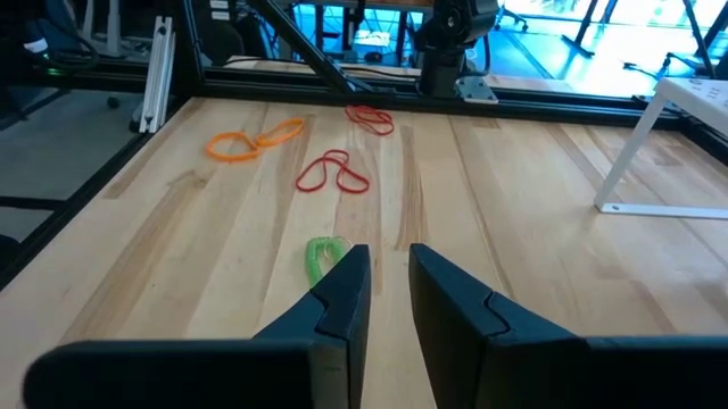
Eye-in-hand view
Which has the larger depth value, the point at column 155, row 145 or the point at column 432, row 289?
Looks like the point at column 155, row 145.
Could you figure out which of the point at column 300, row 314 and the point at column 460, row 34 is farther away?
It would be the point at column 460, row 34.
what depth is the point at column 629, row 35 at
That's 366.2 centimetres.
I'd like the distance from the camera to the point at column 695, row 307.
Somewhere near 29.1 centimetres.
